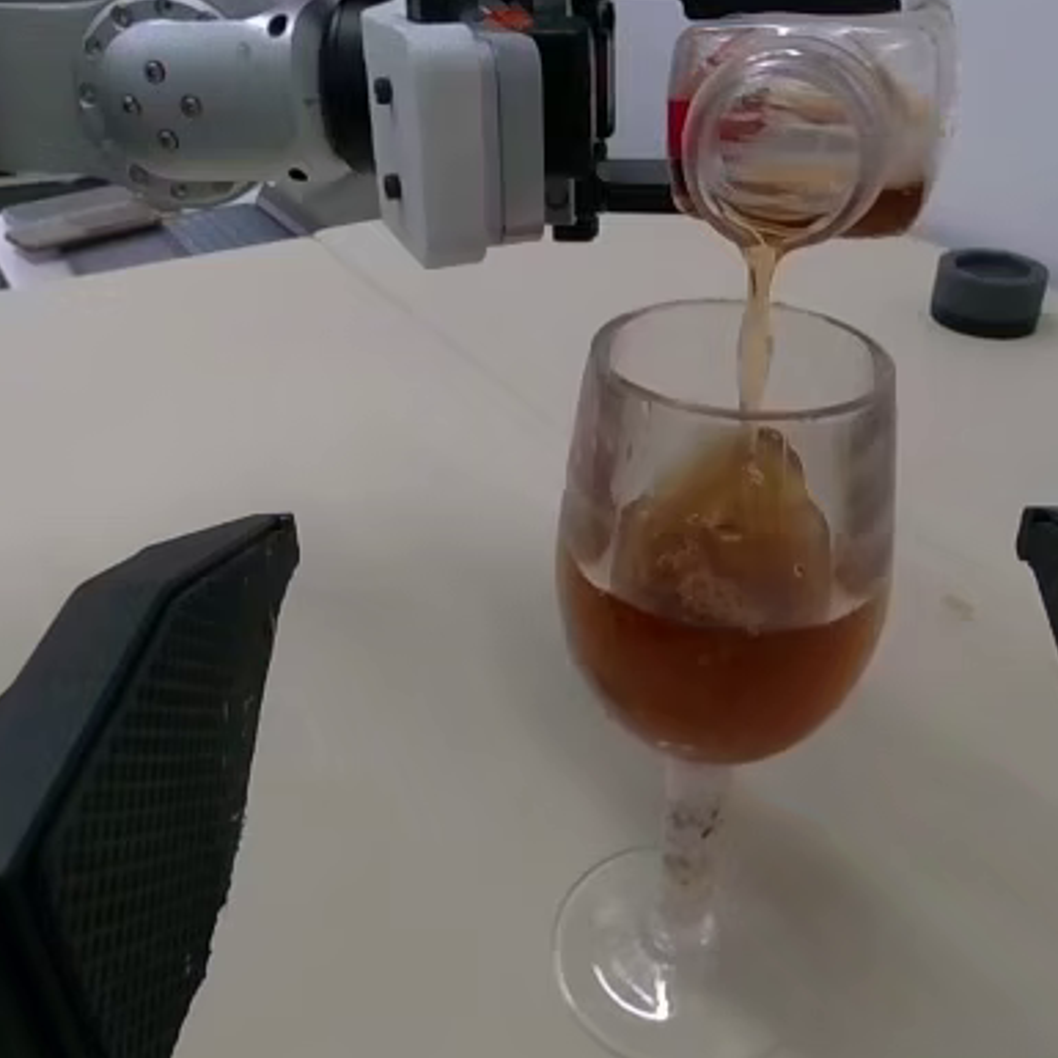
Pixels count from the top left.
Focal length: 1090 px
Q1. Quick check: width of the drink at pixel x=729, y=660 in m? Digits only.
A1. 0.055

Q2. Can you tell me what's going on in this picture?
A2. A robot arm is tipping a clear bottle to pour a brown liquid into a stemmed glass on a pale table, with dark gripper fingers in the foreground.

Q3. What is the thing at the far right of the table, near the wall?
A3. It is a short, dark grey cylindrical object that looks like a bottle cap.

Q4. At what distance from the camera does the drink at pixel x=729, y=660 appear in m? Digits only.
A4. 0.198

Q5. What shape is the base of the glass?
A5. Round and flat

